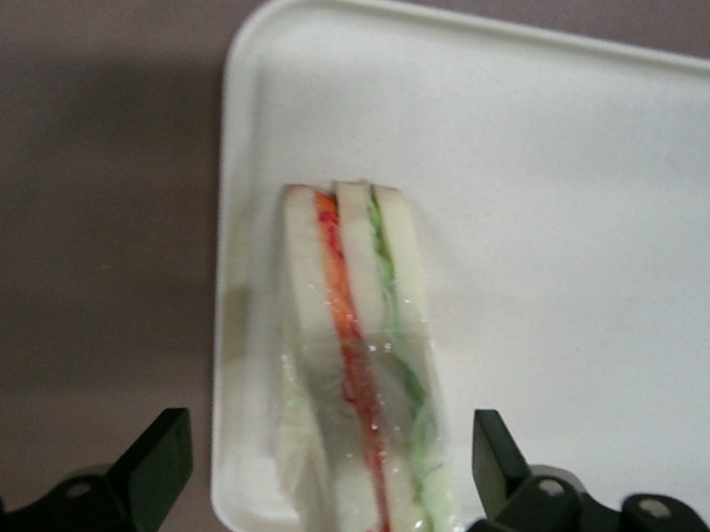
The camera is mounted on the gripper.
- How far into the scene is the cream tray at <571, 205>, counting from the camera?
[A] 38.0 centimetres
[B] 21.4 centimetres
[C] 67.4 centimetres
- [B] 21.4 centimetres
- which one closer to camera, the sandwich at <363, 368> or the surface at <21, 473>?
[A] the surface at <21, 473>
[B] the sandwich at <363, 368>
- [B] the sandwich at <363, 368>
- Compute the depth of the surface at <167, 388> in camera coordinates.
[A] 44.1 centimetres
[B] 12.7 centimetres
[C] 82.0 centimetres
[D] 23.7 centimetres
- [D] 23.7 centimetres
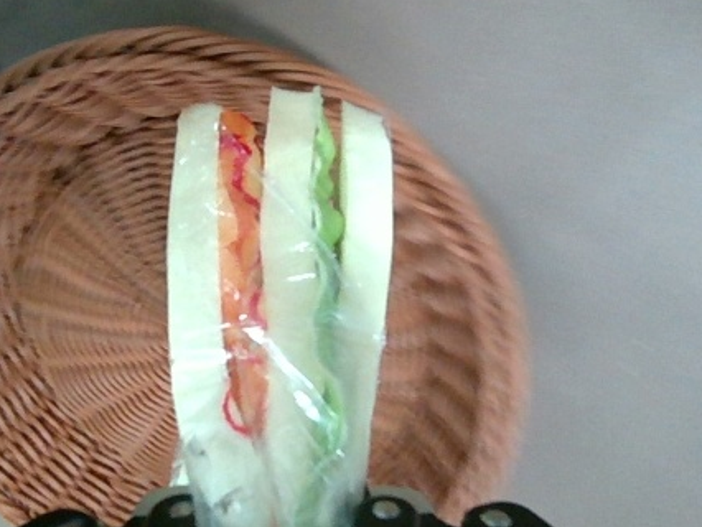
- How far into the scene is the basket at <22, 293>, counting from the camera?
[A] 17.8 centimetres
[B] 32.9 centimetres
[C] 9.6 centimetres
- [B] 32.9 centimetres
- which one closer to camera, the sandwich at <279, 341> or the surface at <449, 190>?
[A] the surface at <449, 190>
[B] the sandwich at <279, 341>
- [B] the sandwich at <279, 341>
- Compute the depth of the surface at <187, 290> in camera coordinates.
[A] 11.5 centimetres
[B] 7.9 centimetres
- [A] 11.5 centimetres
